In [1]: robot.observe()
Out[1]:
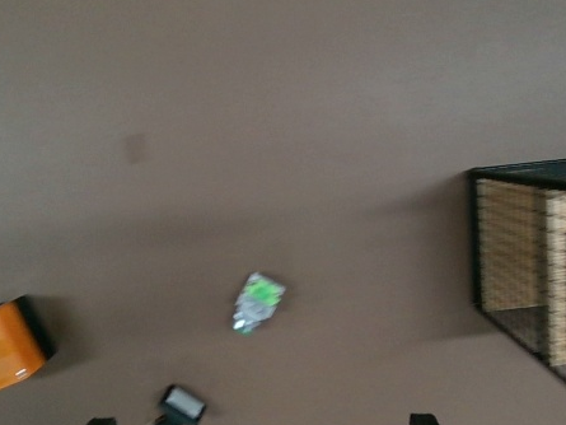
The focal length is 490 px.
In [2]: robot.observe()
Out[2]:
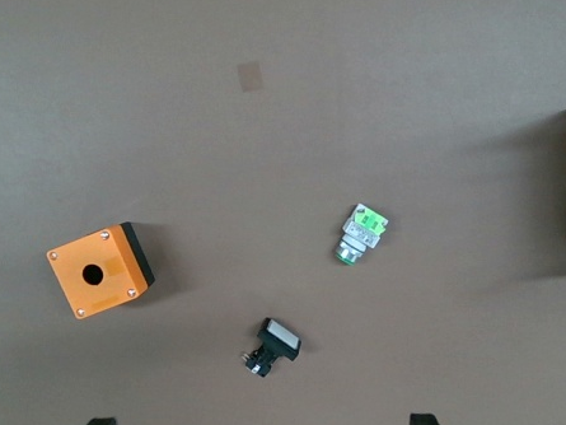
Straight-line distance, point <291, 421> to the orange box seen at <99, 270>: 29 cm.
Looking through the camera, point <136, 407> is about 58 cm away.
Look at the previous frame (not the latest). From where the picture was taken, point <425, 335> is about 55 cm away.
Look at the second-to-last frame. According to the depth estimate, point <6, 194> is 54 cm from the camera.
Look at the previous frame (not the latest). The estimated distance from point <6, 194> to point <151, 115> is 18 cm.
